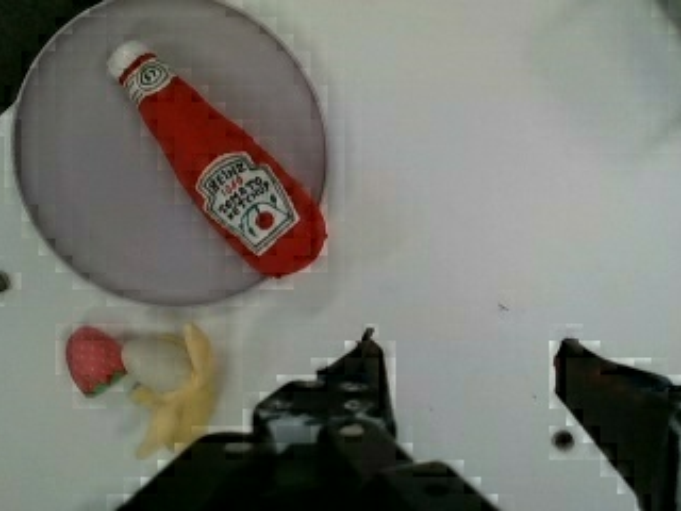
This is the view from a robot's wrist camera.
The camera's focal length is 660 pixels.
Q1. Say the depth of the spot at pixel [416, 367].
A1. 542mm

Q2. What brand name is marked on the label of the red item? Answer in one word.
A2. Heinz

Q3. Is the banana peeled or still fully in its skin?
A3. The banana is partly peeled, with its pale inside showing.

Q4. What distance separates the round pale grey-lilac plate @ [86, 201] from the camera?
A4. 537mm

Q5. What's the straight distance from the ketchup @ [213, 177] over to the spot at pixel [345, 109]?
A5. 139mm

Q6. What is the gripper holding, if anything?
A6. The gripper isn't holding anything.

